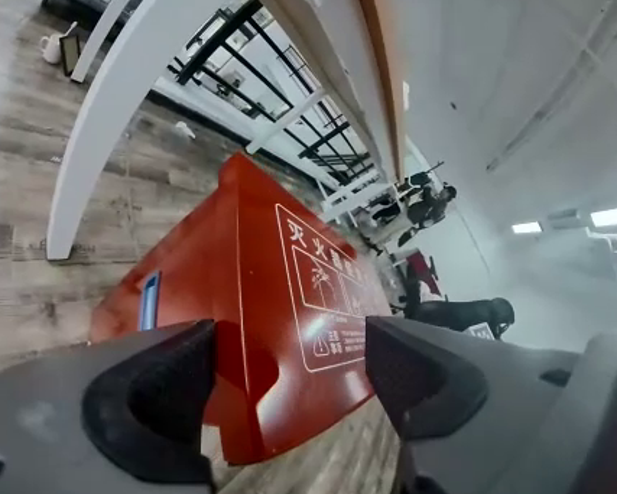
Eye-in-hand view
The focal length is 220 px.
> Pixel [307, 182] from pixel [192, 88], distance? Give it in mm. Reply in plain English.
Measured point to point, pixel [307, 182] and pixel [192, 88] are 1504 millimetres apart.
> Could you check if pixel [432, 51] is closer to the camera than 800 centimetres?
yes
